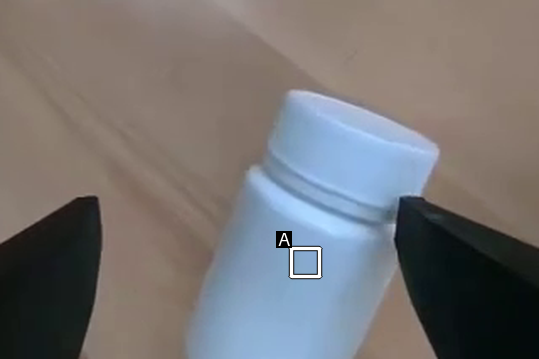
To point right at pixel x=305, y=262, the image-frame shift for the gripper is down.
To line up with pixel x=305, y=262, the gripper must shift right.
